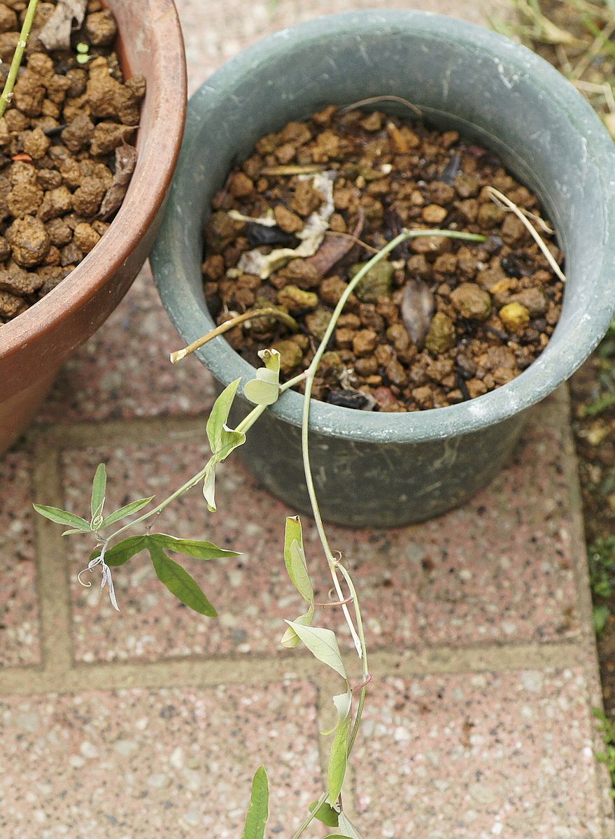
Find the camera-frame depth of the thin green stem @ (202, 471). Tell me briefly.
About 463 millimetres from the camera.

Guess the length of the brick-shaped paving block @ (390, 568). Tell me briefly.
Around 209 millimetres long.

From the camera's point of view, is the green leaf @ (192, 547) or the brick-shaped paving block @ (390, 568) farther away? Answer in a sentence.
The brick-shaped paving block sits farther back.

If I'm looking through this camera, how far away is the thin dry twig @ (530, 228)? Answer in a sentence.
I'd say 541 millimetres.

